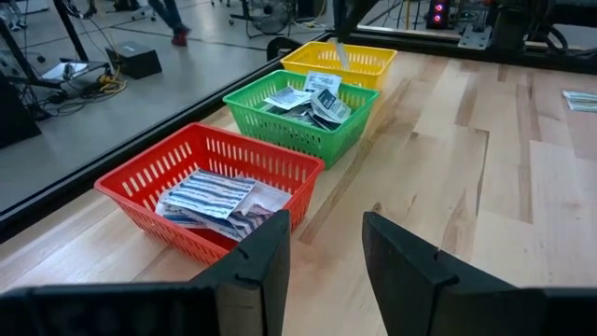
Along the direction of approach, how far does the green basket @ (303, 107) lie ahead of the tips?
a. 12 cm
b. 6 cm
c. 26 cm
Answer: c
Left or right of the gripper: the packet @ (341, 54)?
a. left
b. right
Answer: b
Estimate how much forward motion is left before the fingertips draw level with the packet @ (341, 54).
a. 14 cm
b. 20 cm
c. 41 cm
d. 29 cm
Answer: c
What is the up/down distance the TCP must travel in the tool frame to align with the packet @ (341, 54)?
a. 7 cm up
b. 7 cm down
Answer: a
